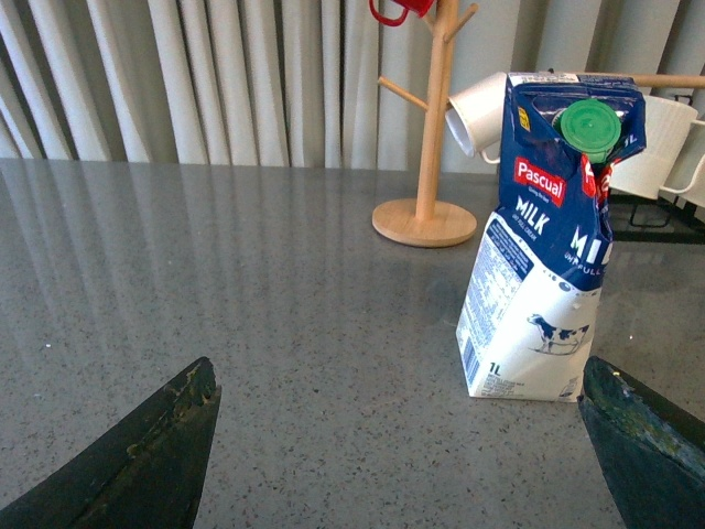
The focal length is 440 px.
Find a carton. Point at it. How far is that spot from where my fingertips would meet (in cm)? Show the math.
Where the fingertips would meet: at (391, 363), depth ≈ 10.2 cm
Carton: at (540, 241), depth ≈ 24.6 cm
Ahead = object depth - fingertip depth = 24.6 - 10.2 = 14.4 cm
Right of the fingertips ≈ 9.6 cm
Down from the fingertips ≈ -3.8 cm
Total distance = √(ahead² + right² + down²) = √(14.4² + 9.6² + (-3.8)²) = 17.7 cm
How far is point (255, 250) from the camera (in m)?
0.48
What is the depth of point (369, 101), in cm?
68.4
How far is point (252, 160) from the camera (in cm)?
74.3
